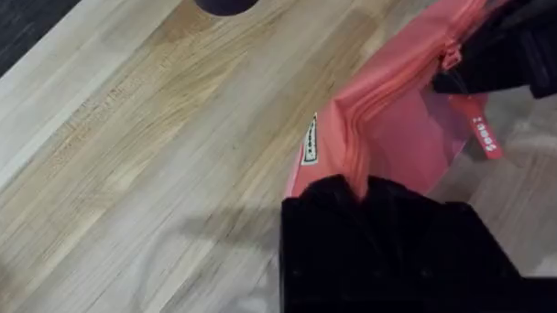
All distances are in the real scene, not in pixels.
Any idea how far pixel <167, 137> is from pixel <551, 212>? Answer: Roughly 320 millimetres.
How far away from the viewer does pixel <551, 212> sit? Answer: The depth is 262 millimetres.
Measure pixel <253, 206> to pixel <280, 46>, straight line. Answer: About 151 millimetres.
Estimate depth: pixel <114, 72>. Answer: I'd estimate 317 millimetres.
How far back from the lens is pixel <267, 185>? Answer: The camera is 280 millimetres from pixel <267, 185>.
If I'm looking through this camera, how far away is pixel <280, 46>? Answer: 314 millimetres, roughly.
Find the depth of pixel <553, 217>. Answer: I'd estimate 261 millimetres.
